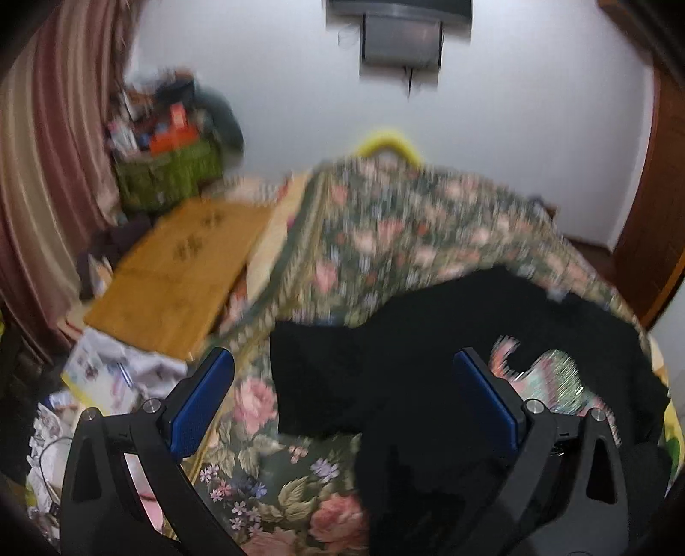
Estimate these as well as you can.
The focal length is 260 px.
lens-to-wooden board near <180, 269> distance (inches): 18.8
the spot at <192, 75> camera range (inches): 41.0
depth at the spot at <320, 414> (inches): 9.2
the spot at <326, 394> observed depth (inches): 9.7
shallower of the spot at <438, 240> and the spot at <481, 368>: spot at <481, 368>
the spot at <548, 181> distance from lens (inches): 50.7
